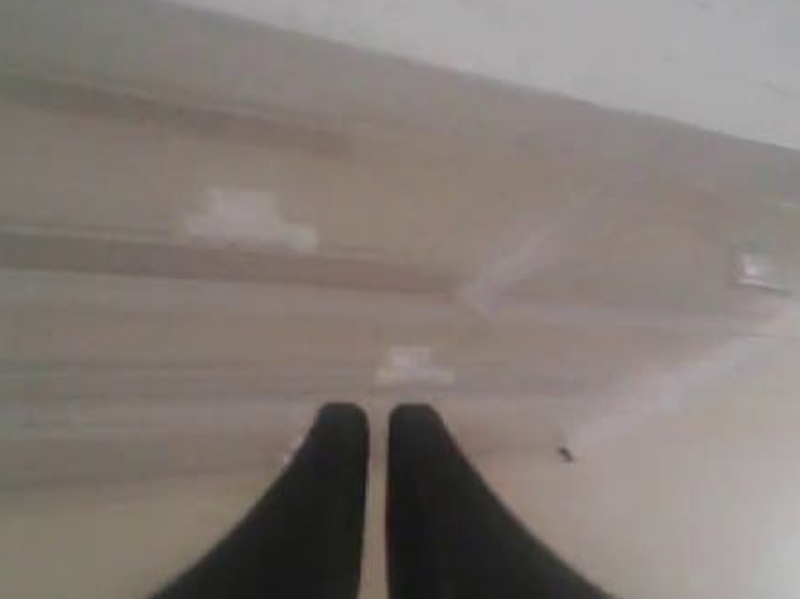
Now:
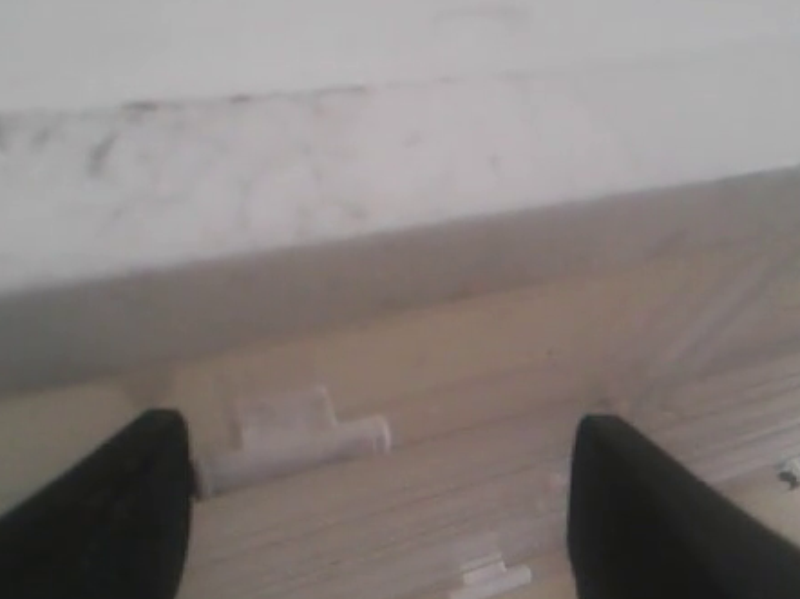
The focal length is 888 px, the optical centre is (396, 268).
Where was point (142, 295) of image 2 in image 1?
[221, 34]
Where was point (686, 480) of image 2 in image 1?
on the gripper
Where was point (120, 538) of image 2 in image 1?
on the gripper
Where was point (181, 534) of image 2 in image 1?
on the gripper
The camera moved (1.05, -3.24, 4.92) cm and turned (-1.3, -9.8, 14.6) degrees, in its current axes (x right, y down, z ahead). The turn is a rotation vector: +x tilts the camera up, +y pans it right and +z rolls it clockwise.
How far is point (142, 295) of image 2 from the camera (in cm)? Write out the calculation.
Same point in image 1: (221, 34)
Lens distortion: small
With the camera's turn undone = (221, 34) rotated by (1.3, 9.8, -14.6) degrees = (318, 50)
Disparity in y = 50 - 295 = -245 px
Pixels from centre = 50 - 268 = -218 px
Depth = (focal length * move down - pixels from centre * move ahead) / disparity = (888 * (-3.24) - (-218) * 4.92) / (-245) = (-2877.12 - (-1072.56)) / (-245) = -1804.56 / (-245) = 7.4 cm
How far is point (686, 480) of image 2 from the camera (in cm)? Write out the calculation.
Same point in image 1: it moves with the camera, so can't triangulate
Depth by eye ~ 9.6 cm
